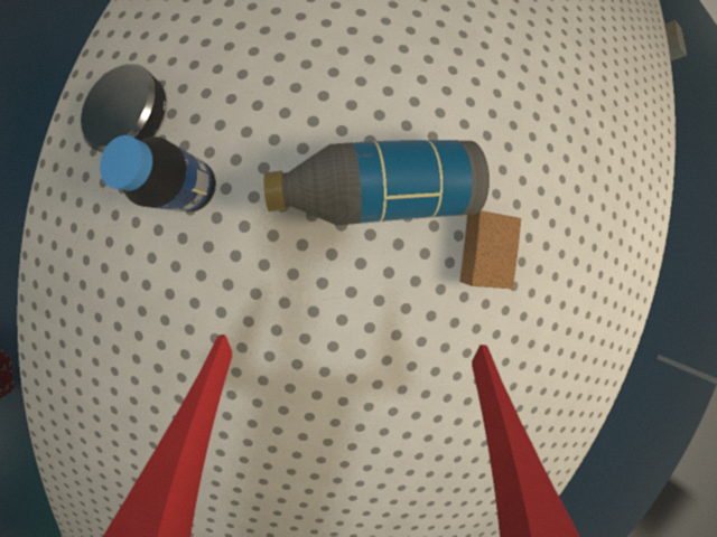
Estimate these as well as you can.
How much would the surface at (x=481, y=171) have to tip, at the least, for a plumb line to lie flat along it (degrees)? 90 deg
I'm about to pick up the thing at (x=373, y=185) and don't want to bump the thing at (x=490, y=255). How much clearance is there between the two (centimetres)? 0.9 centimetres
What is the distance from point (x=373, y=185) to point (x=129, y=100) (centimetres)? 22.2 centimetres
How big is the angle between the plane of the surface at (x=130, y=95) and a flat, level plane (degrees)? 0 deg
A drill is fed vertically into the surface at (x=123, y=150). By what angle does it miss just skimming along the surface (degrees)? 90 deg
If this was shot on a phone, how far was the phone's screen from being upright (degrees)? 80 deg
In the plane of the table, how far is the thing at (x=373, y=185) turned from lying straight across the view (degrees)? 6 deg
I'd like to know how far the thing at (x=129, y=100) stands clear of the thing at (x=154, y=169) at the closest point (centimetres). 3.9 centimetres
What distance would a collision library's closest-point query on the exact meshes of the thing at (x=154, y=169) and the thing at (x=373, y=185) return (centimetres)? 4.9 centimetres
